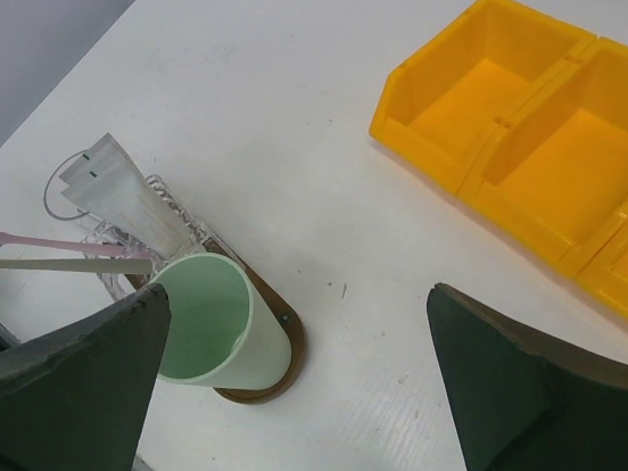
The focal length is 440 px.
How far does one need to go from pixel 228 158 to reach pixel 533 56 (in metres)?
0.351

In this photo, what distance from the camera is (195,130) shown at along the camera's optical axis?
583 millimetres

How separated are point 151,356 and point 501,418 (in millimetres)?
95

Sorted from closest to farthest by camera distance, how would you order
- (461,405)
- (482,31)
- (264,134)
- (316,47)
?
(461,405) < (482,31) < (264,134) < (316,47)

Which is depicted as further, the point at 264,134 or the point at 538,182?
the point at 264,134

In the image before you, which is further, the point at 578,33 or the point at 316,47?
the point at 316,47

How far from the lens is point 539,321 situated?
1.225 feet

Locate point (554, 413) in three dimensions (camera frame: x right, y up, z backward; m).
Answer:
(0.042, -0.031, -0.077)

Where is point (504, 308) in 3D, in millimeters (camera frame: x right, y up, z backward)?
(165, -64, -385)

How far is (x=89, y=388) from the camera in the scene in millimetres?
92

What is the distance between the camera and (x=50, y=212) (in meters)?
0.583

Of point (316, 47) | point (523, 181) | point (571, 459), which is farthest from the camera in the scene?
point (316, 47)

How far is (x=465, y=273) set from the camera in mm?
407

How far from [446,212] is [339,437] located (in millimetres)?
232

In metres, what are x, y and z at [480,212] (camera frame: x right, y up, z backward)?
(0.151, 0.021, -0.404)

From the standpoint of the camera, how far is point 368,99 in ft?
1.739

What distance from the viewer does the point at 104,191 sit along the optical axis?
314mm

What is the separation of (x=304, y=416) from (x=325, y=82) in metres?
0.394

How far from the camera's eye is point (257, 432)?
38.8 centimetres

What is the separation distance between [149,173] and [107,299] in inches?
6.76

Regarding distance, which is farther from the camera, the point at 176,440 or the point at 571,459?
the point at 176,440

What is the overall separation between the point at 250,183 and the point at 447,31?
26.2 centimetres

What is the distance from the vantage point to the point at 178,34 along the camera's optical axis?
69.0cm
